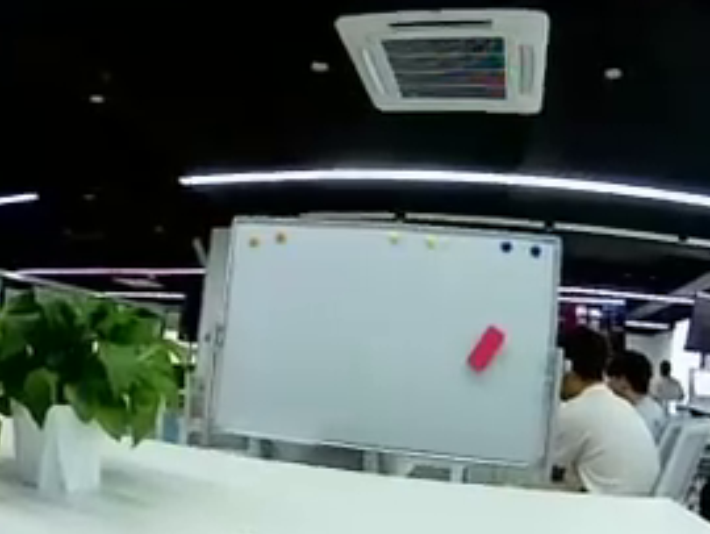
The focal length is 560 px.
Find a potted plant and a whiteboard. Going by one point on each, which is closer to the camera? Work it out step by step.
Potted plant: at (74, 366), depth ≈ 69.8 cm
Whiteboard: at (356, 319), depth ≈ 145.1 cm
Compare the depths: 69.8 < 145.1
Closer to the camera: potted plant
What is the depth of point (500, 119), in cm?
314.9
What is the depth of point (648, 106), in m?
2.61
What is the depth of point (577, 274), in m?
5.31
